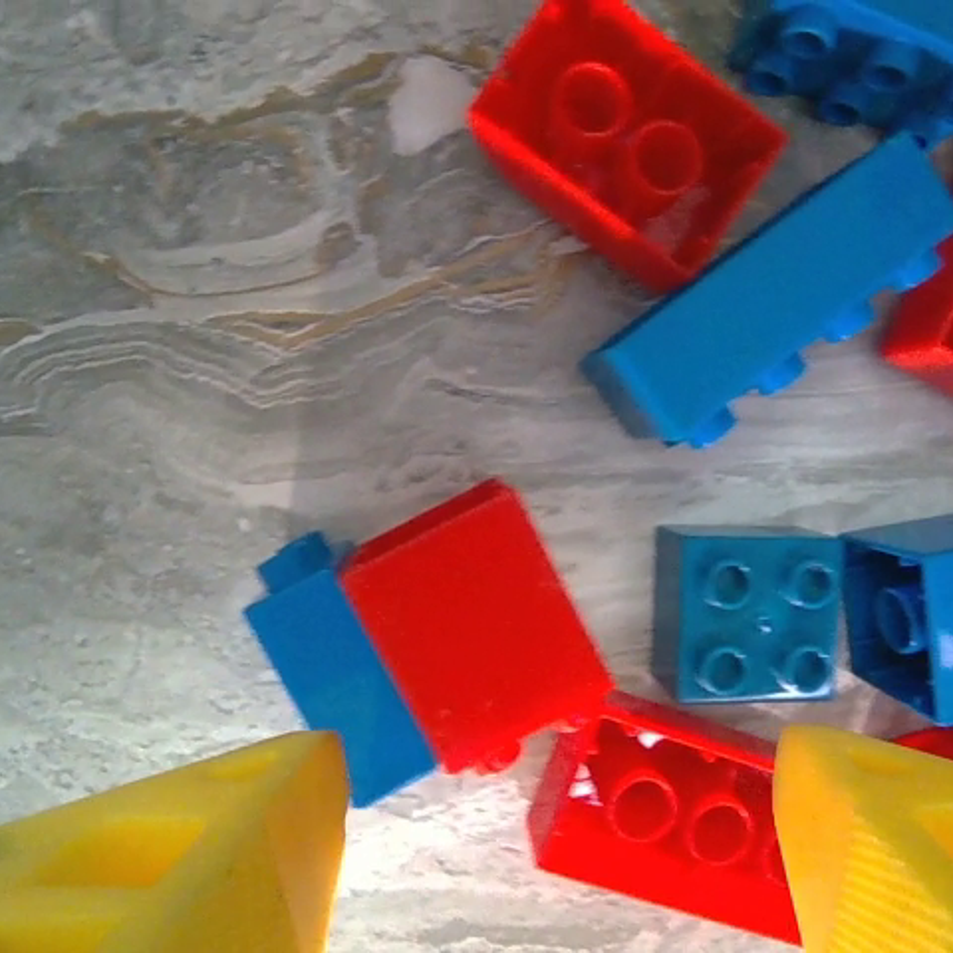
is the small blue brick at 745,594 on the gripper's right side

Yes

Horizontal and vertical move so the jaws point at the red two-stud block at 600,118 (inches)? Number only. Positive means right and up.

[+0.3, +2.8]

